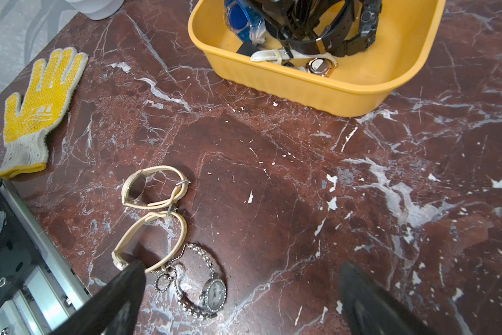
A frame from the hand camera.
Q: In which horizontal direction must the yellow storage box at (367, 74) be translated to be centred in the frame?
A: Left
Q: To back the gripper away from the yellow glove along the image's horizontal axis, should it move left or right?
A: Right
